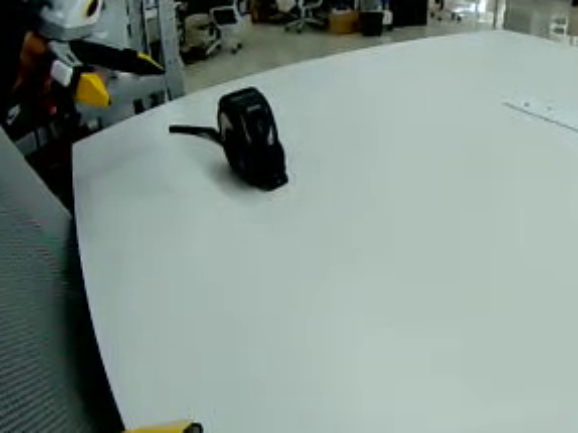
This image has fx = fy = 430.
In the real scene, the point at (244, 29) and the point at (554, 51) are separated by 508.9 centimeters, point to point.
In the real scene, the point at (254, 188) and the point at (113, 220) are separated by 16.4 centimeters, point to point.
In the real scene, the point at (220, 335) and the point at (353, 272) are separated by 10.9 centimeters, point to point.
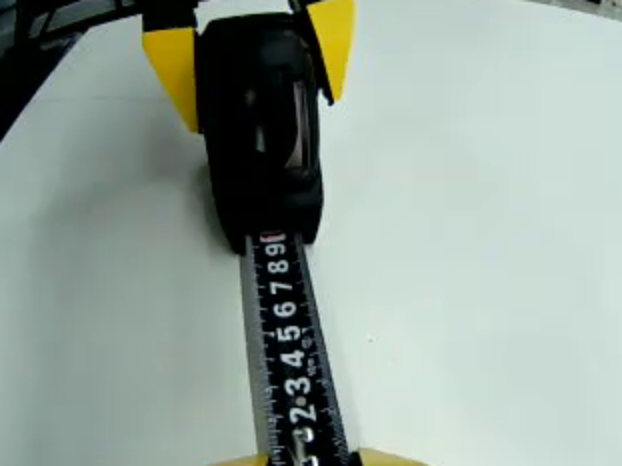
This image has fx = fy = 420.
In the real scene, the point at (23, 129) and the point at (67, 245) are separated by 16.8 centimeters, point to point.
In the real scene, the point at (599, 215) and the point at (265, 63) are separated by 19.1 centimeters, point to point.
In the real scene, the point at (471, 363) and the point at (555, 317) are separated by 4.7 centimeters, point to point.
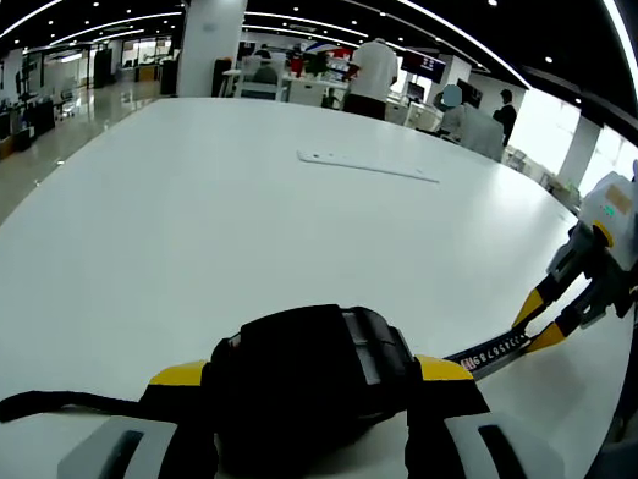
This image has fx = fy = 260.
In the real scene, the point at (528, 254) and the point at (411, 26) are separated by 667.6 centimeters, point to point.
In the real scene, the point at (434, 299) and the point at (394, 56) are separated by 299.9 centimeters, point to point.
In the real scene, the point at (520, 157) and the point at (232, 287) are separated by 620.4 centimeters, point to point.
